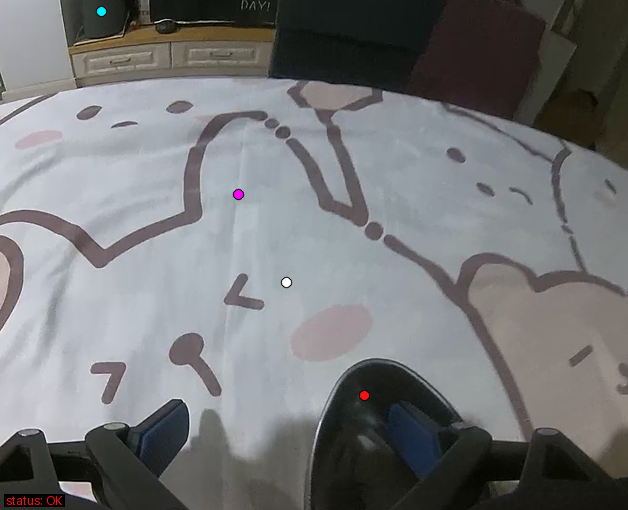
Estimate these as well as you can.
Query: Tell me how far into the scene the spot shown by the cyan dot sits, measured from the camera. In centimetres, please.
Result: About 137.6 cm
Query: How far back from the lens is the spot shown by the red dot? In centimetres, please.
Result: About 16.6 cm
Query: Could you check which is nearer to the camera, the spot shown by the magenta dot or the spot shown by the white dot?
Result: The spot shown by the white dot
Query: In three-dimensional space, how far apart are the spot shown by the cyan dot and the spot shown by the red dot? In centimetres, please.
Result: About 198.6 cm
